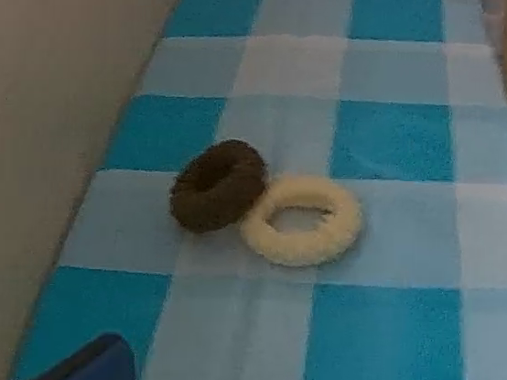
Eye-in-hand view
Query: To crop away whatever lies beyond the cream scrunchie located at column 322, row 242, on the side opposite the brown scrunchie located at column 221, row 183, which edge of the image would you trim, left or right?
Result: right
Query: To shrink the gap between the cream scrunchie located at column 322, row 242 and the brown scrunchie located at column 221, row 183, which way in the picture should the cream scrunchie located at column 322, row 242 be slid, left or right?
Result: left
